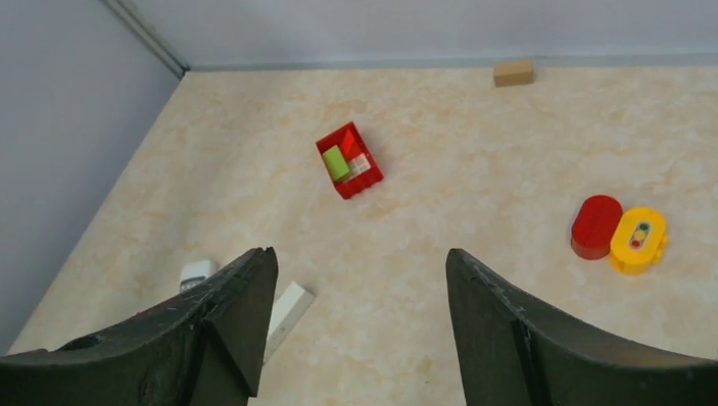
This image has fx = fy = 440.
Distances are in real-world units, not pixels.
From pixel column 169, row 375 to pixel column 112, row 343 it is 1.1 cm.
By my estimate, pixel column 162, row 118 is 89.9 cm from the camera.
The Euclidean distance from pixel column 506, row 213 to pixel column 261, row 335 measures 43.8 cm.
